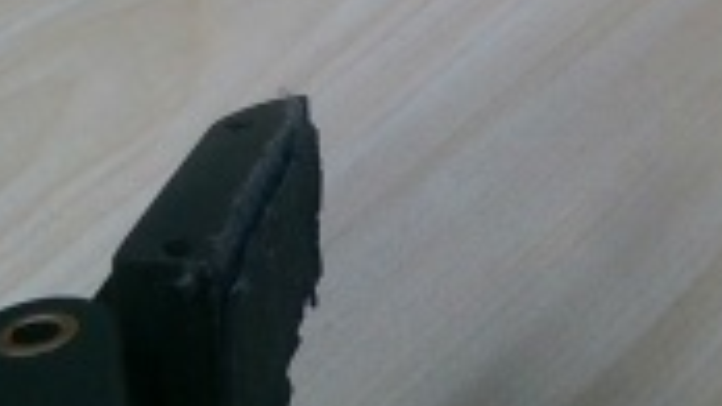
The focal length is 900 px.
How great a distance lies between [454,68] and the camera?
0.554 ft

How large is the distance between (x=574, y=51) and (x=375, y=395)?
2.88 inches

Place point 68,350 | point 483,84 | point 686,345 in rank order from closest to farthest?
point 68,350 < point 686,345 < point 483,84

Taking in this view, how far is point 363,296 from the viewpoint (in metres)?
0.153

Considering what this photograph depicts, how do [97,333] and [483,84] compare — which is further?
[483,84]

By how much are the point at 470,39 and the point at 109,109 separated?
70 mm

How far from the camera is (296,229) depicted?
9.5 centimetres

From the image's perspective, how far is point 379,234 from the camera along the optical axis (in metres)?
0.157

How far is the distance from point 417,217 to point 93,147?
0.062 metres

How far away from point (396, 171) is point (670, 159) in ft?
0.159

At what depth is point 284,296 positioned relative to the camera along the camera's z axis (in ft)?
0.296

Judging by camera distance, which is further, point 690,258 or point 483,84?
point 483,84

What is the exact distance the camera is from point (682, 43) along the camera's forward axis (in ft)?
0.537

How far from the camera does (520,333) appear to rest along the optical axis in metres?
0.146

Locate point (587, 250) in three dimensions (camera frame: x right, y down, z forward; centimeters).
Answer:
(3.8, 0.8, 15.0)

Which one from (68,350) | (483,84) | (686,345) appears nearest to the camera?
(68,350)

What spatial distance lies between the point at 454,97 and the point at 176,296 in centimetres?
10.3

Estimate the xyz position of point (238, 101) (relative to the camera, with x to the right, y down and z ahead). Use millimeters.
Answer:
(-23, -19, 173)

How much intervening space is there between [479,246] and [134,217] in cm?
6.1

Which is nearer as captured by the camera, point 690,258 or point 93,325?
point 93,325

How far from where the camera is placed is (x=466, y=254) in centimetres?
15.3

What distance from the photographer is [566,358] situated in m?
0.143

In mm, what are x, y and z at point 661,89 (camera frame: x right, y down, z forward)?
(56, -21, 161)
